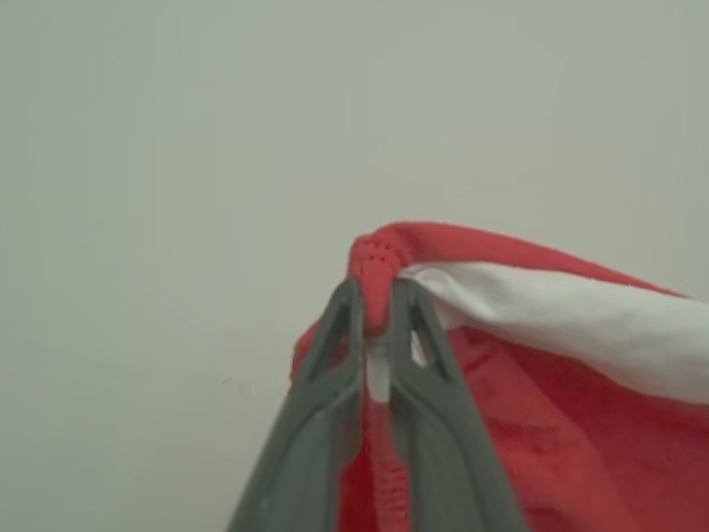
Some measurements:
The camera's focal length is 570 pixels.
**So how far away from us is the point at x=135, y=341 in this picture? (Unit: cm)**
29.4 cm

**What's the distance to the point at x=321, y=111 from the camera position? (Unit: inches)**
11.8 in

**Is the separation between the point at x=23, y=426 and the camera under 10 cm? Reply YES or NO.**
NO

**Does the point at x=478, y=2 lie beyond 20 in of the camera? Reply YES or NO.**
NO

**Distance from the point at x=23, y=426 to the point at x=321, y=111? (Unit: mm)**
218 mm

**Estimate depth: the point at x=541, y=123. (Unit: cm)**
30.8 cm

